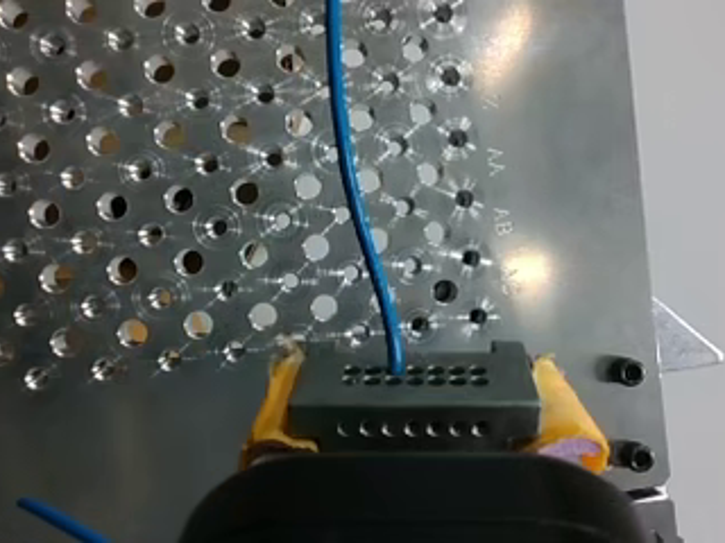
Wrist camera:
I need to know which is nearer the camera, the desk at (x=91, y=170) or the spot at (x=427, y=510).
the spot at (x=427, y=510)
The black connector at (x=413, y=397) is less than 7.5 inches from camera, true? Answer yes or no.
yes
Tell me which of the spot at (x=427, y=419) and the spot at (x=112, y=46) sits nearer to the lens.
the spot at (x=427, y=419)
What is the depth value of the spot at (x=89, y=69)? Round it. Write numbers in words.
eight inches
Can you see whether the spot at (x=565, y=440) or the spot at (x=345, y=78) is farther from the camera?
the spot at (x=345, y=78)
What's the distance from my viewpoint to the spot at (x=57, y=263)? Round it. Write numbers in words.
nine inches
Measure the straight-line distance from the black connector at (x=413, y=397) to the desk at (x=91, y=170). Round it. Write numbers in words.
six inches
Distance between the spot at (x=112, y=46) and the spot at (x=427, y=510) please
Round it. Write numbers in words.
seven inches
